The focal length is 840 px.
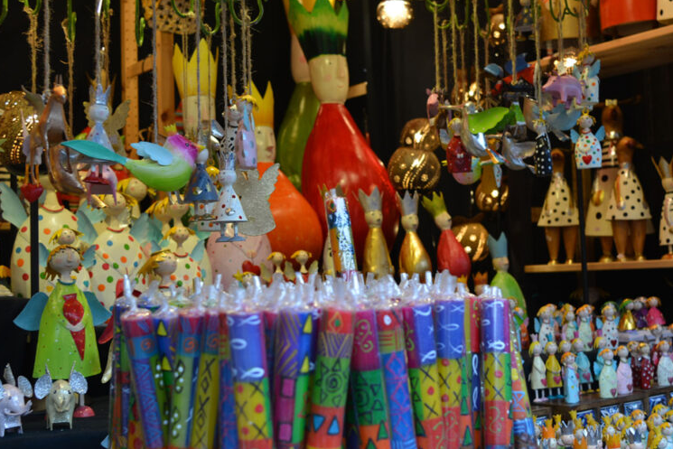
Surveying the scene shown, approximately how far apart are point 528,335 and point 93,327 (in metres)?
1.26

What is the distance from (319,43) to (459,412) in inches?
117

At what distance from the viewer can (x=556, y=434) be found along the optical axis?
1.79 m

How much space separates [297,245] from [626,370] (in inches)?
57.6

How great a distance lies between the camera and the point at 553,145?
125 inches

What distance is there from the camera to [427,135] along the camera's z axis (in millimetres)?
2891

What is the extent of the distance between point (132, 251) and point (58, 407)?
0.76 metres

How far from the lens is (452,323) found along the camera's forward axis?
818 millimetres

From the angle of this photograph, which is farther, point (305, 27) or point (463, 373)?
point (305, 27)

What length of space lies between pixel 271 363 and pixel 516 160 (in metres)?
1.20

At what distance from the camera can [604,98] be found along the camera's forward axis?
3.16 meters

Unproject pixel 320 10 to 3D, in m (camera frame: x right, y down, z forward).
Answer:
(-0.07, -0.92, 3.56)

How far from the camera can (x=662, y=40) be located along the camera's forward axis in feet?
8.20

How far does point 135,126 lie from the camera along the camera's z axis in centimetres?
343

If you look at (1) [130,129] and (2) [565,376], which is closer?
(2) [565,376]

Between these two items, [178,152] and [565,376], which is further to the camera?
[565,376]

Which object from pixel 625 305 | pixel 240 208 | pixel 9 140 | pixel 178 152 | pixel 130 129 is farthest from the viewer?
pixel 130 129

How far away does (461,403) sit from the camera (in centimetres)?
83

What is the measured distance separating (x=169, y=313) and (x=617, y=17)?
225 cm

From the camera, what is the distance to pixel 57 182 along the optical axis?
3.77 feet

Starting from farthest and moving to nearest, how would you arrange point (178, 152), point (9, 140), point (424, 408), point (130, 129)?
point (130, 129)
point (9, 140)
point (178, 152)
point (424, 408)

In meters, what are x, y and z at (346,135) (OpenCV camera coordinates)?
(0.04, -0.38, 3.56)

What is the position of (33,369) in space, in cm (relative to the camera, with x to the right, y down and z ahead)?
(-77, 37, 217)
